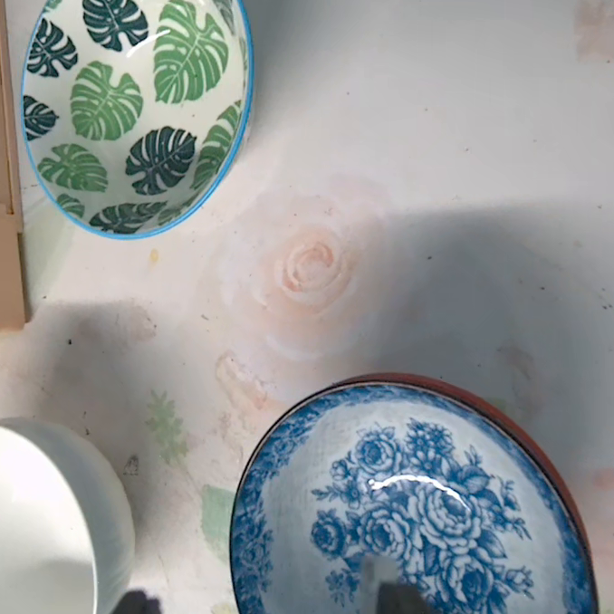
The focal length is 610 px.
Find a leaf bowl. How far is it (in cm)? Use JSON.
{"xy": [138, 80], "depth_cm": 32.0}
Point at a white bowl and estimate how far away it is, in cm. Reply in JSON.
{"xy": [23, 529], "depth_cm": 33.3}
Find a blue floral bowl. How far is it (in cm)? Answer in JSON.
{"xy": [391, 468], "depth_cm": 24.3}
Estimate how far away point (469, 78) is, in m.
0.262
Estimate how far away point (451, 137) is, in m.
0.264
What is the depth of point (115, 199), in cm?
29.5
